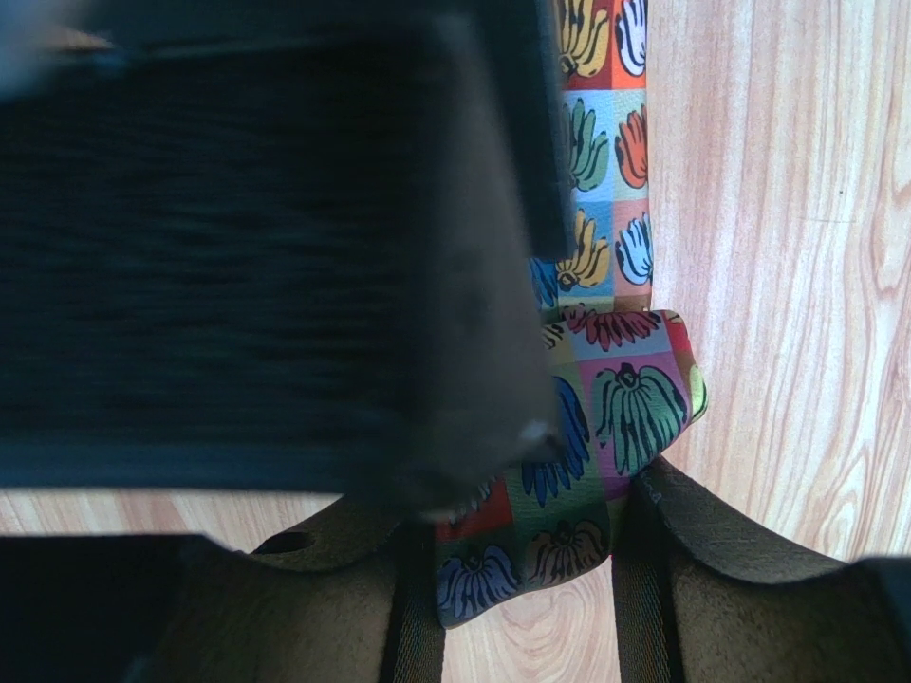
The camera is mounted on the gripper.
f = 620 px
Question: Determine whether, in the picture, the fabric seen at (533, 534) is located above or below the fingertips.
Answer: In the picture, the fabric seen at (533, 534) is below the fingertips.

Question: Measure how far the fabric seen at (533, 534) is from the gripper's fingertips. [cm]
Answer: Looks like 4.6 cm.

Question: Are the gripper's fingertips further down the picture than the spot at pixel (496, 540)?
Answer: No.

